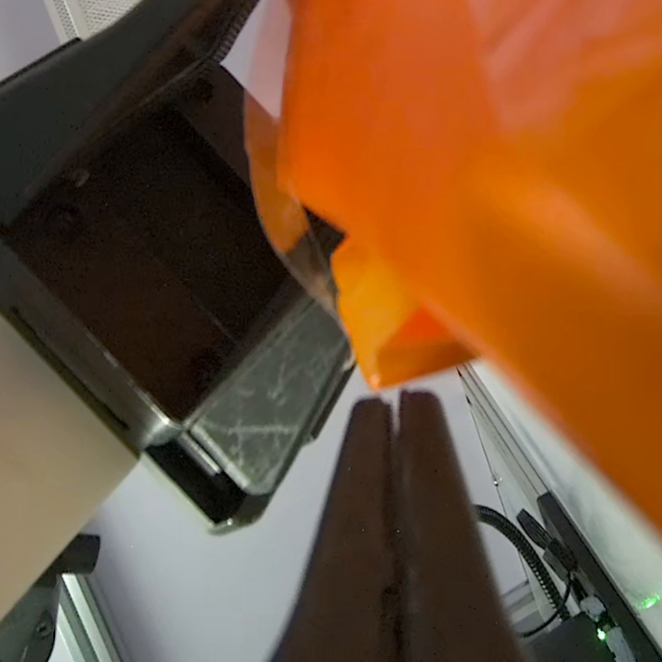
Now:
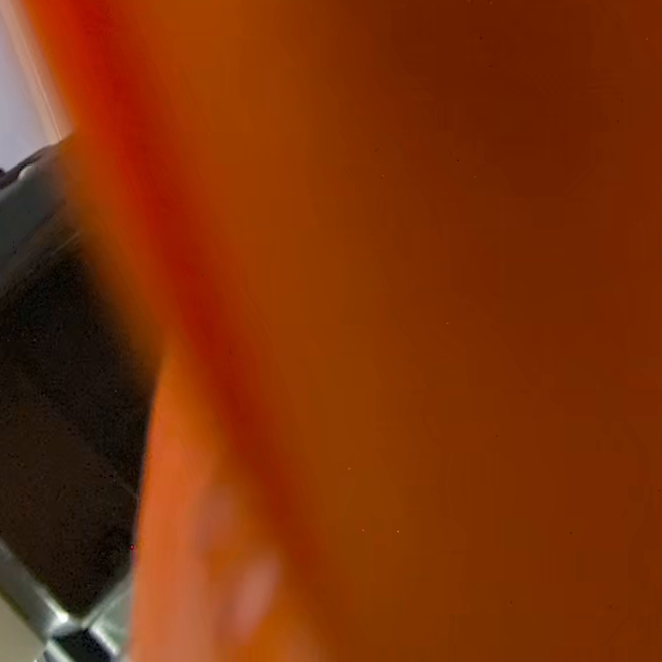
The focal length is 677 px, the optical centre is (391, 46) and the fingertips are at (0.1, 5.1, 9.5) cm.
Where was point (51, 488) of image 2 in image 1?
[147, 313]
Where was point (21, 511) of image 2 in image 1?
[122, 327]
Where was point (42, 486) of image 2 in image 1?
[140, 310]
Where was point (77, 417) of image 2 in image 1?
[167, 258]
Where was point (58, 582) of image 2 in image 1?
[157, 387]
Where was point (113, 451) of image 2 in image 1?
[200, 290]
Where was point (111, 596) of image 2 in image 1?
[209, 400]
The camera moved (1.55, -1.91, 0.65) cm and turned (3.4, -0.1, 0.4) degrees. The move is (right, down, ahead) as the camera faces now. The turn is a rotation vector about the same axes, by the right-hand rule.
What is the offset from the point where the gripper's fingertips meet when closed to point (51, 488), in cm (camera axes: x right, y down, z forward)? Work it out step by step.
Same point in image 1: (147, 313)
Lens distortion: small
Corrected for the turn = (147, 313) rotated by (-3.4, 0.1, -0.4) degrees = (144, 362)
Parallax in y = 362 − 488 = -126 px
Pixels from centre = 362 − 46 = 316 px
Depth = (focal length × move down − pixels from centre × move ahead) / parallax = (677 × (-1.91) − 316 × 0.65) / (-126) = (-1293.07 − 205.4) / (-126) = -1498.47 / (-126) = 11.9 cm
Right of the camera ≈ -6.0 cm
Down from the camera ≈ 7.3 cm
Offset = (right, down, depth) − fingertips = (-6.0, 7.3, 11.9) − (0.1, 5.1, 9.5) = (-6.1, 2.2, 2.4) cm
Would the fingertips close on that exact spot? no
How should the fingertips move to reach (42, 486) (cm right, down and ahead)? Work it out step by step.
Same point in image 1: (140, 310)
Lens distortion: small
Corrected for the turn = (140, 310) rotated by (-3.4, 0.1, -0.4) degrees = (137, 359)
Parallax in y = 359 − 486 = -127 px
Pixels from centre = 359 − 46 = 313 px
Depth = (focal length × move down − pixels from centre × move ahead) / parallax = (677 × (-1.91) − 313 × 0.65) / (-127) = (-1293.07 − 203.45) / (-127) = -1496.52 / (-127) = 11.8 cm
Right of the camera ≈ -6.1 cm
Down from the camera ≈ 7.2 cm
Offset = (right, down, depth) − fingertips = (-6.1, 7.2, 11.8) − (0.1, 5.1, 9.5) = (-6.2, 2.1, 2.3) cm
Would the fingertips close on that exact spot? no
